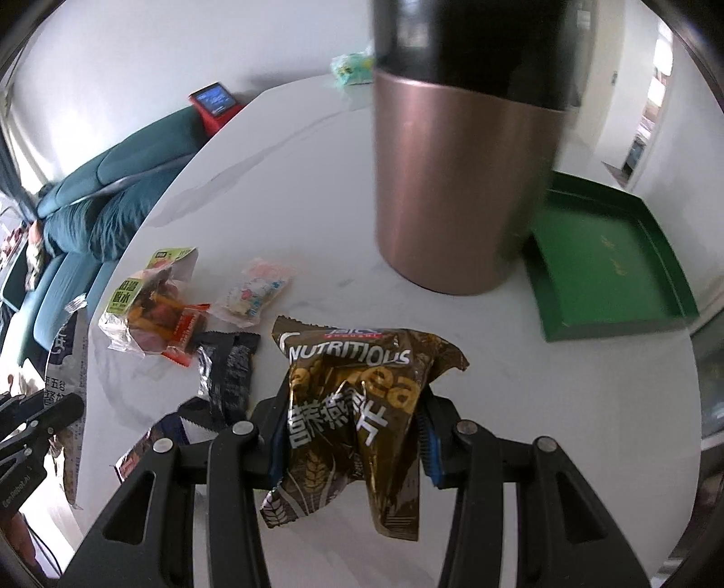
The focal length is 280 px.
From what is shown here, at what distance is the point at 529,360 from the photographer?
19.0 cm

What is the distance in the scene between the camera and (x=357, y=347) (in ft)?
0.298

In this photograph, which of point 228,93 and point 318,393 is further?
point 228,93

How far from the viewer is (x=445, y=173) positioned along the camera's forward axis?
126mm

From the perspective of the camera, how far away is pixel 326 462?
0.256ft

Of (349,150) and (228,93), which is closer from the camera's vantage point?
(349,150)

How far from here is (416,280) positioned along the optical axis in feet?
0.728

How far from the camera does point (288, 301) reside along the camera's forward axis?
239 mm

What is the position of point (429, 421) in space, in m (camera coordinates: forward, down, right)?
(0.079, 0.037, 0.023)

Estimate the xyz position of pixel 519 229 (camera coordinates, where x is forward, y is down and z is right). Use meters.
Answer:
(0.169, -0.051, 0.117)

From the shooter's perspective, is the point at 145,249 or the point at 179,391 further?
the point at 145,249

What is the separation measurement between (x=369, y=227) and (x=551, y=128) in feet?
0.648

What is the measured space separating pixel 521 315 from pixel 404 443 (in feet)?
0.621

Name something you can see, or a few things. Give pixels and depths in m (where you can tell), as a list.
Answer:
- smooth copper-pink canister (457,181): 0.128 m
- whole flat green tray (607,253)
- crinkled brown foil cereal packet (358,398): 0.079 m

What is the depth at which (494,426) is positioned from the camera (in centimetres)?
17.0

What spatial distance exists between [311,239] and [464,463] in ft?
0.812

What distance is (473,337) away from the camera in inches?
8.13

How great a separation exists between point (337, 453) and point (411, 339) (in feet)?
0.152
